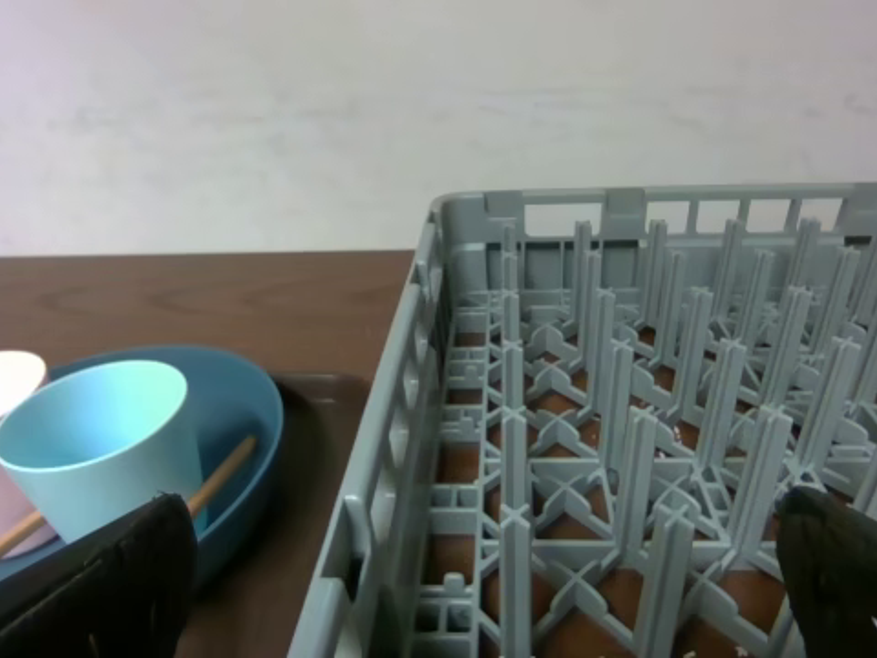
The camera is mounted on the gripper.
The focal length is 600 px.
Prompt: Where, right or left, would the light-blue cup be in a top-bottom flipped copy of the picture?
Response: Left

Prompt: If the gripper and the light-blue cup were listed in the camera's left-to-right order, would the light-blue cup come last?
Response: No

